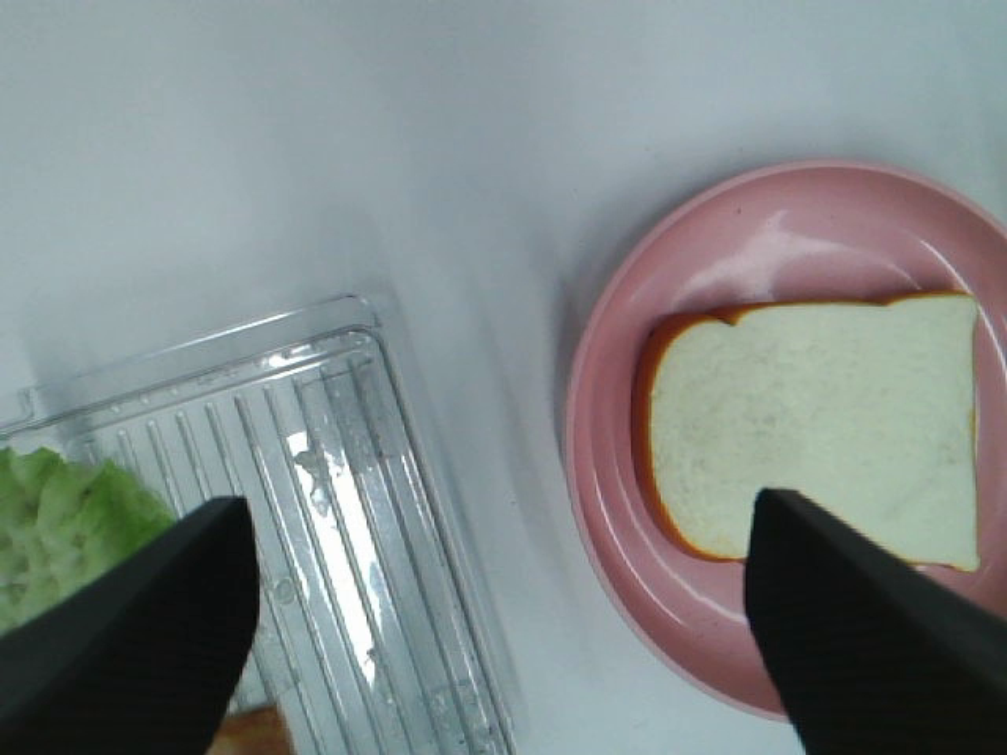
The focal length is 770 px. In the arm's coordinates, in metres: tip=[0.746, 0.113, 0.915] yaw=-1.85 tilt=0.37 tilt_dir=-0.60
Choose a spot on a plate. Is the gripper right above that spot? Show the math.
Plate: at (795, 228)
Going straight down, the gripper lands at: (433, 415)
Error right in the image ≈ 0.143 m
Error up in the image ≈ 0.077 m
Image right, in the arm's axes = (cos(yaw), sin(yaw)) = (cos(-1.85), sin(-1.85)) = (-0.276, -0.961)
Image up, in the arm's axes = (-sin(yaw), cos(yaw)) = (0.961, -0.276)
Move = error right × image right + error up × image up = 0.143 × (-0.276, -0.961) + 0.077 × (0.961, -0.276) = (0.035, -0.159) m
New position = tip + move = (0.746, 0.113) + (0.035, -0.159) = (0.781, -0.046) m
Distance to move = √(0.035² + (-0.159)²) = 0.163 m
Lined up (within 0.02 m)? 0.163 ≥ 0.02, so no
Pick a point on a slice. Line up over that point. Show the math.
Slice: at (837, 401)
Going straight down, the gripper lands at: (433, 415)
Error right in the image ≈ 0.153 m
Error up in the image ≈ 0.010 m
Image right, in the arm's axes = (cos(yaw), sin(yaw)) = (cos(-1.85), sin(-1.85)) = (-0.276, -0.961)
Image up, in the arm's axes = (-sin(yaw), cos(yaw)) = (0.961, -0.276)
Move = error right × image right + error up × image up = 0.153 × (-0.276, -0.961) + 0.010 × (0.961, -0.276) = (-0.033, -0.150) m
New position = tip + move = (0.746, 0.113) + (-0.033, -0.150) = (0.713, -0.037) m
Distance to move = √((-0.033)² + (-0.150)²) = 0.154 m
Lined up before the move (within 0.02 m)? 0.154 ≥ 0.02, so no
